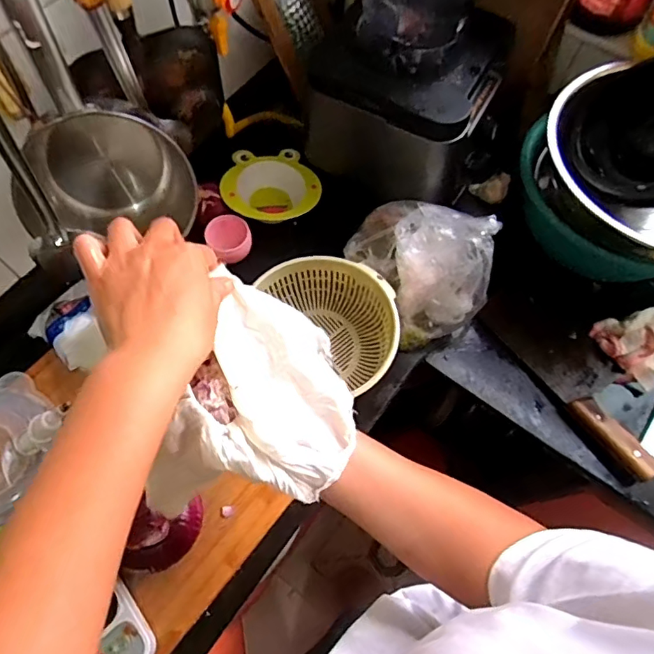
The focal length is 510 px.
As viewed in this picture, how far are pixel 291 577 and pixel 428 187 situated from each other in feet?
3.399

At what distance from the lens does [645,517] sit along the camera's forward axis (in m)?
0.637

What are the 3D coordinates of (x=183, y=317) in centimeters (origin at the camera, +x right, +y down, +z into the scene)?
(-8.7, -0.6, 30.2)

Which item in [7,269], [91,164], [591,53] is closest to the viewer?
[91,164]

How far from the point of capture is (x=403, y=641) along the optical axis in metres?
0.426

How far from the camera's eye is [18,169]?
43.6 cm

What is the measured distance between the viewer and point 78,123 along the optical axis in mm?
561

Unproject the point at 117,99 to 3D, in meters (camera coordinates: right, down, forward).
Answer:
(-0.223, -0.241, 0.526)

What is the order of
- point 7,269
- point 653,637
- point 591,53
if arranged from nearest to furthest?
1. point 653,637
2. point 7,269
3. point 591,53

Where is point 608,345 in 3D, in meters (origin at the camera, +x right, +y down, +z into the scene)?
(0.381, 0.024, 0.706)

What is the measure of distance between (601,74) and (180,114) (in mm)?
529

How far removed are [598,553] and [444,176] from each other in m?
0.504

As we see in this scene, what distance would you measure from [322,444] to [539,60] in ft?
2.095

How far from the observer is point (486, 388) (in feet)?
2.299

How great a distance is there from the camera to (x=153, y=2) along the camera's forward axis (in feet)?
2.013

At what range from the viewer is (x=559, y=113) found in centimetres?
62.4

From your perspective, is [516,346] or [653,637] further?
[516,346]

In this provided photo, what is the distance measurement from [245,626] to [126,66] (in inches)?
46.94

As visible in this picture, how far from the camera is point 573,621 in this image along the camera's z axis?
10.95 inches

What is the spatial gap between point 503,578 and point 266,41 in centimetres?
74.8

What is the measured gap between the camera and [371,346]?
711 millimetres

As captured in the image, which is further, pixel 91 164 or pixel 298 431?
pixel 91 164
